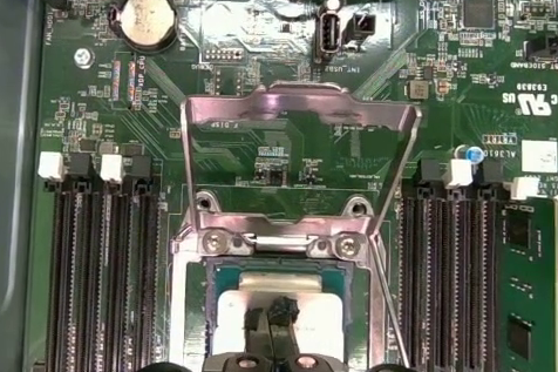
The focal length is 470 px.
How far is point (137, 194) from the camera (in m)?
0.164
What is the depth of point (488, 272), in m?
0.162
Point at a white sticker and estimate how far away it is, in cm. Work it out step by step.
Location: (538, 153)
Endpoints: (522, 157), (557, 157)
Apparent size = 557 − 522 = 35 px
Physical size ≈ 1.3 cm
Depth = focal length × physical size / apparent size = 470 × 1.3 / 35 = 17.5 cm
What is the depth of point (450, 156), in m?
0.170
